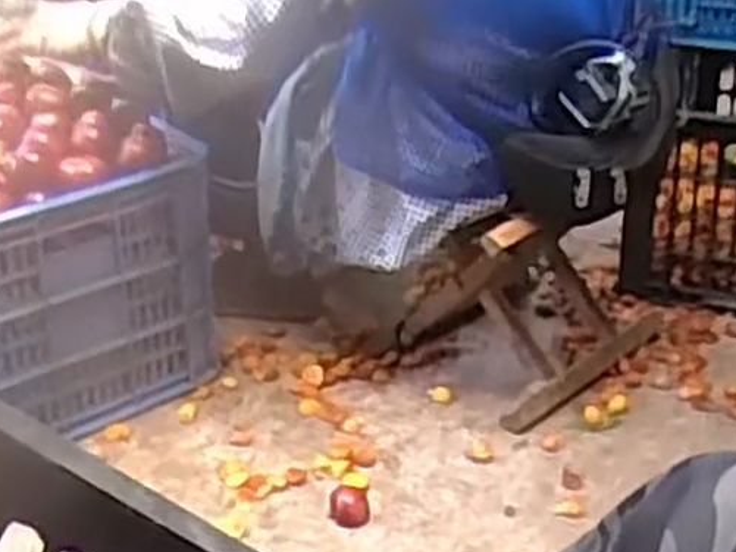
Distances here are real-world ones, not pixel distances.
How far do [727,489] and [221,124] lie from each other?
35.56 inches

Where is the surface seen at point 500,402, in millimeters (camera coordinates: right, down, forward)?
(161, 156, 1455)

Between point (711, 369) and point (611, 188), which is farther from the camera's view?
point (711, 369)

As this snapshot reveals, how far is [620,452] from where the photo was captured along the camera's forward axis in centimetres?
138.6

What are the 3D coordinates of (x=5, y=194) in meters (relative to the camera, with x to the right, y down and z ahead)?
(-0.395, -0.089, 1.254)

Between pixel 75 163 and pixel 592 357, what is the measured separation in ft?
2.270

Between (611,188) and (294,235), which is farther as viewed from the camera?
(294,235)

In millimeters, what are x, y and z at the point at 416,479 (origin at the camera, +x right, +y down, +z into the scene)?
(55, 232, 1343)

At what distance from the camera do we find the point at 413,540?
124.7cm

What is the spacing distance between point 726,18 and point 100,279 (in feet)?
3.397

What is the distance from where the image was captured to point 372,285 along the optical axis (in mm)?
1736

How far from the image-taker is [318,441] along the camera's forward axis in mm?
1402

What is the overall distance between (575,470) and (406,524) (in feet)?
0.697

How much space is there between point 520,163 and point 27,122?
562mm

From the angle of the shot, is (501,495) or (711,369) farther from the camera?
(711,369)

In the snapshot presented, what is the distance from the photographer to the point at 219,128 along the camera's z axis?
53.75 inches

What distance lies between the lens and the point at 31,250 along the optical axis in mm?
1278

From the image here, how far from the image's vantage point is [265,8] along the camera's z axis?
1.163 m

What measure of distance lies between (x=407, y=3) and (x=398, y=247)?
0.903ft

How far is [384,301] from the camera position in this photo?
1.748 metres

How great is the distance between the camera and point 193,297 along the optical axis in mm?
1498
